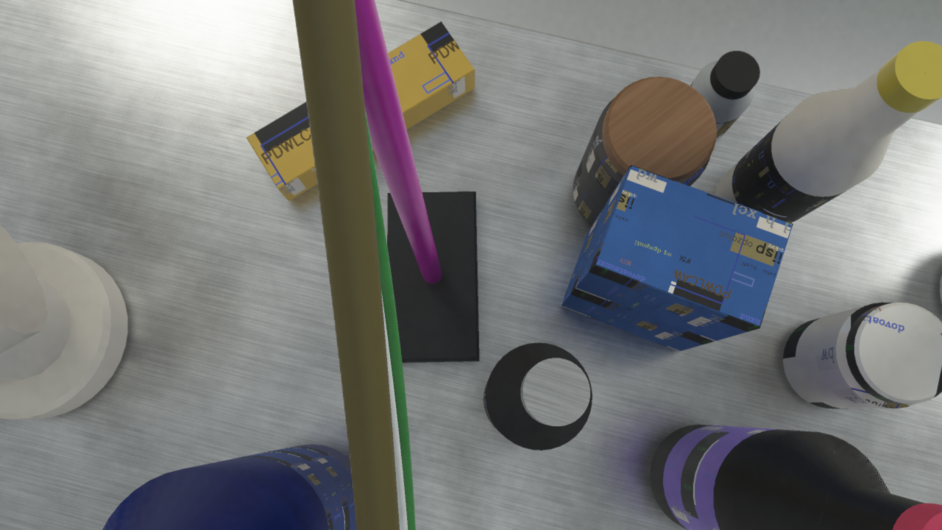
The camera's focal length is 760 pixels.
Is the bottle at (542, 396) nearer to the camera than the jar at (645, 139), or the other way round?

the bottle

How far is the box at (676, 263) away from the jar at (645, 139)?

8.6 centimetres

From the camera, how far is the box at (676, 263)?

41.4 centimetres

Compute the depth of the spot at (128, 391) in camera coordinates.

56.7 centimetres

how much behind the spot at (689, 209) is the spot at (96, 168)

18.0 centimetres

Please tell me the depth of the spot at (114, 346) as seen from the camera.

55.3 centimetres

